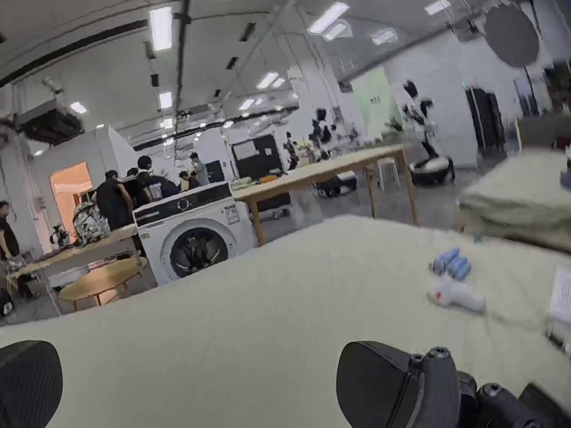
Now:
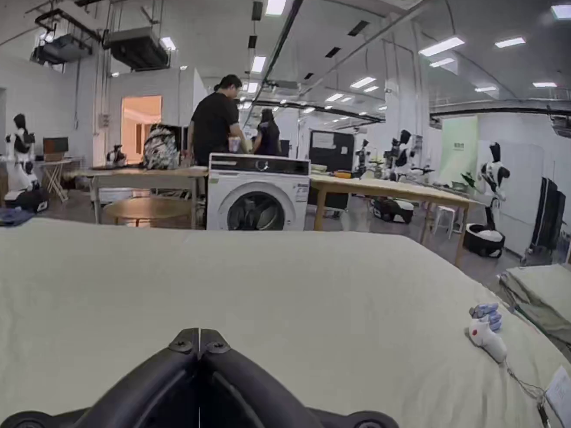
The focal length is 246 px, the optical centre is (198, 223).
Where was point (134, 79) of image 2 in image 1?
[55, 154]
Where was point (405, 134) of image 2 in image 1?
[321, 111]
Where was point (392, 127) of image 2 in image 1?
[307, 109]
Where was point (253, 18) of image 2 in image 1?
[149, 58]
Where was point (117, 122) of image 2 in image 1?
[52, 201]
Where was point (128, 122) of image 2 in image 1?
[63, 196]
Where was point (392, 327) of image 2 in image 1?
[339, 332]
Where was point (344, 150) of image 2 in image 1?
[268, 152]
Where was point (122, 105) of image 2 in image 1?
[51, 182]
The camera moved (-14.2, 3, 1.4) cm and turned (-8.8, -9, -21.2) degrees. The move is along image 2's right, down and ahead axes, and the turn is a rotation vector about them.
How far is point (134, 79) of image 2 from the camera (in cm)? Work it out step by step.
Same point in image 1: (55, 154)
Lens distortion: too large to triangulate
Depth by eye ~ 572.1 cm
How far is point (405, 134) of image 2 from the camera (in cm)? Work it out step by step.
Same point in image 1: (321, 111)
Lens distortion: too large to triangulate
Depth by eye ~ 292.6 cm
